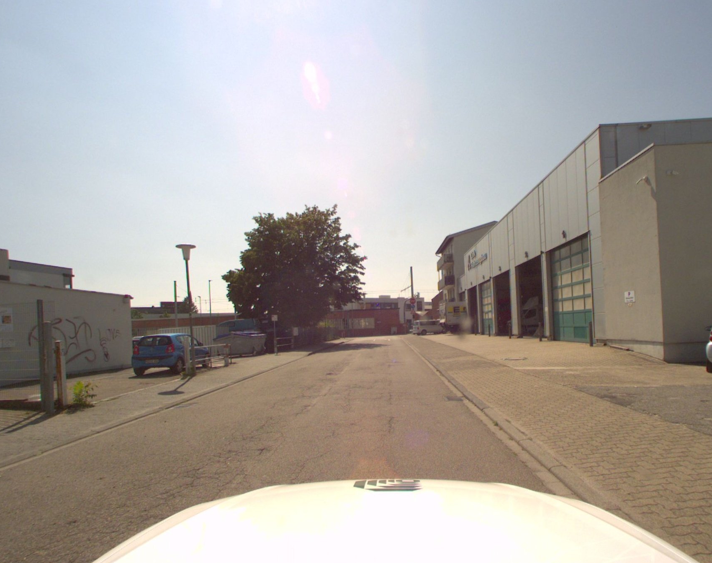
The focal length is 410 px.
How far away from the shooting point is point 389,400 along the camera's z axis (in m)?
8.42

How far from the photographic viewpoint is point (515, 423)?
576cm

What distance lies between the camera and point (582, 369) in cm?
1095

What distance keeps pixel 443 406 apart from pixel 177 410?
5475mm

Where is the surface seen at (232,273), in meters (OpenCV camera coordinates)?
(-11.09, -0.62, 37.87)

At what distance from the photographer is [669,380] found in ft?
27.5

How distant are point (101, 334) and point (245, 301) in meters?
19.1

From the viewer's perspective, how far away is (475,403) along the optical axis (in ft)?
24.6

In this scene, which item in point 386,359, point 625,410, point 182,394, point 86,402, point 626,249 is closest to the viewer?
point 625,410

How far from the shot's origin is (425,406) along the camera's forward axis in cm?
754

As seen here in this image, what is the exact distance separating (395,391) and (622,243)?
10.7 m

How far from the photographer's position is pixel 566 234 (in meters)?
19.0

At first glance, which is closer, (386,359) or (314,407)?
(314,407)

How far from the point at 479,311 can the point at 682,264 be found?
85.3 ft

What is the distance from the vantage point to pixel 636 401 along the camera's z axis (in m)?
6.05

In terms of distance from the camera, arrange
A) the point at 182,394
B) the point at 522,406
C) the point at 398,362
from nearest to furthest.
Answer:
the point at 522,406, the point at 182,394, the point at 398,362

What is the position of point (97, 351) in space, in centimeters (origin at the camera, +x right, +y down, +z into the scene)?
(-1072, 295, 1747)

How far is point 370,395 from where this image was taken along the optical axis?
8906 mm

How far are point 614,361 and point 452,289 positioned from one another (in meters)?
39.7

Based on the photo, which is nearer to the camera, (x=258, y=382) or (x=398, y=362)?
(x=258, y=382)

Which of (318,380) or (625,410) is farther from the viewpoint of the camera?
(318,380)

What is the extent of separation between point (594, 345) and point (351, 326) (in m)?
63.1

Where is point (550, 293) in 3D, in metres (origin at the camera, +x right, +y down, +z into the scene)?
(10.44, 0.65, 21.13)
